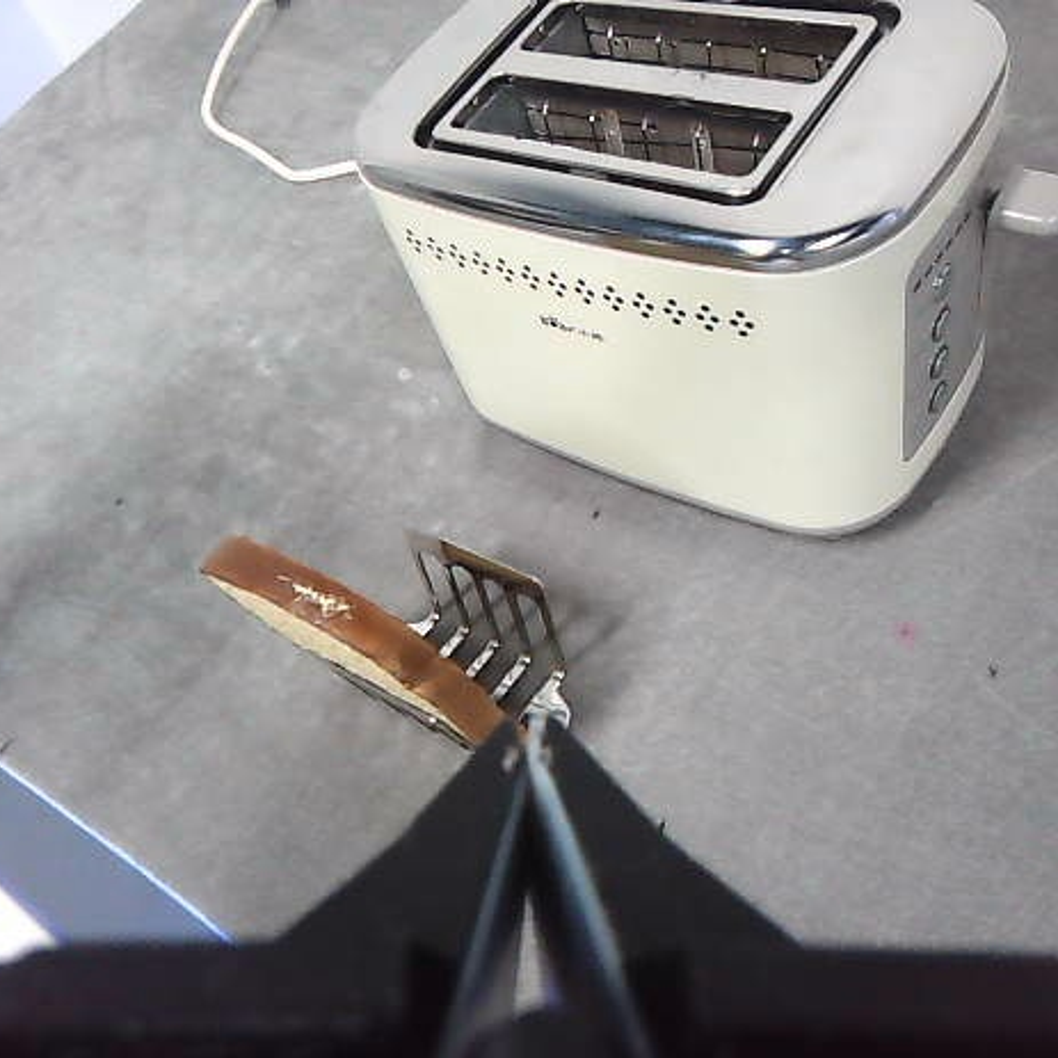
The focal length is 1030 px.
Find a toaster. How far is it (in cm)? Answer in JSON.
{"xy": [686, 227], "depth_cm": 34.7}
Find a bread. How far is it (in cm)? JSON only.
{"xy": [295, 599], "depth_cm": 33.8}
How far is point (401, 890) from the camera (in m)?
0.087
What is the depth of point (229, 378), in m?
0.661
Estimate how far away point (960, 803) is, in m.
0.395
